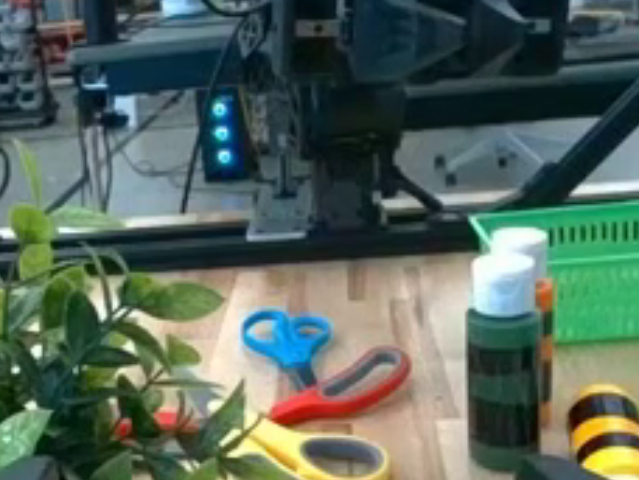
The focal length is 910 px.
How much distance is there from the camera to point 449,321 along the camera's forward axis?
61.8cm

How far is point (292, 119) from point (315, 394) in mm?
306

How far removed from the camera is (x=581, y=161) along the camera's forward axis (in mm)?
744

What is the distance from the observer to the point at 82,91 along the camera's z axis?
1.273 meters

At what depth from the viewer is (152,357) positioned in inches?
12.19

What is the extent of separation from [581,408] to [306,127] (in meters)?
0.362

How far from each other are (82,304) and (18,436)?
0.193 ft

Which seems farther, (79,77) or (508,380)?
(79,77)

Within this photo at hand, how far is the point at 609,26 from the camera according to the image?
4.692ft

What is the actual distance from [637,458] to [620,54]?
940 mm

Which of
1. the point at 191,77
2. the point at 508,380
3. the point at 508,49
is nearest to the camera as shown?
the point at 508,380

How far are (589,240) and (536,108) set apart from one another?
0.603 meters

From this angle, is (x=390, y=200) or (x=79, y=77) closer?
(x=390, y=200)

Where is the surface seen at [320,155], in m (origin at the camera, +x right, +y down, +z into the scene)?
(-0.002, -0.066, 0.744)

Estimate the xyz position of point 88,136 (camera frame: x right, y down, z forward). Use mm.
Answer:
(-343, -152, 1330)

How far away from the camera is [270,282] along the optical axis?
28.31 inches

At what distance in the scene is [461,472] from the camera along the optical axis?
434mm

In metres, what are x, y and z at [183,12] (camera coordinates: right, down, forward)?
(-0.226, -0.367, 1.504)

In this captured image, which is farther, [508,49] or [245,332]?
[245,332]

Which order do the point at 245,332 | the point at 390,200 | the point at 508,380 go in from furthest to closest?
the point at 390,200 → the point at 245,332 → the point at 508,380

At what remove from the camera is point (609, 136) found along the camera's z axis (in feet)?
2.431

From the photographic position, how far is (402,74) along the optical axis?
550 mm

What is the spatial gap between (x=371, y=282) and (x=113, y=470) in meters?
0.433
